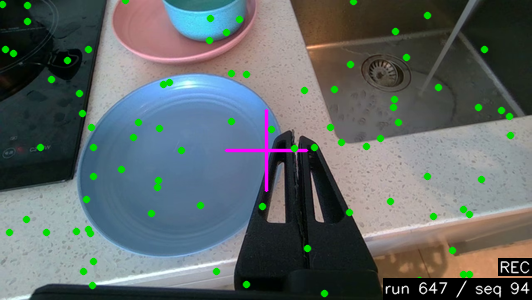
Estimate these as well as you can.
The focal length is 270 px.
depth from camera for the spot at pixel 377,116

60.3 centimeters

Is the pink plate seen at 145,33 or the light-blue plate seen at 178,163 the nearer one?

The light-blue plate

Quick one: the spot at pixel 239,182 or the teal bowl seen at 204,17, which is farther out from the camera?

The teal bowl seen at 204,17

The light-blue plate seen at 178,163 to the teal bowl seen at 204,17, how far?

18.3 centimeters

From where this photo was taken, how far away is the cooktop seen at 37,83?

34.6 centimeters

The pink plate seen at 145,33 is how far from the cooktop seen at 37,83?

15.3 centimeters

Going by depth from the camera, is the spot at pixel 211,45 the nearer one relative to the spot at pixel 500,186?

No

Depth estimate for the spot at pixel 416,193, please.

28.0 centimeters

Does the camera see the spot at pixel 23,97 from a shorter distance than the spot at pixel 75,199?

No

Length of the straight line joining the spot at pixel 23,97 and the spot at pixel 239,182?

30.2 centimeters

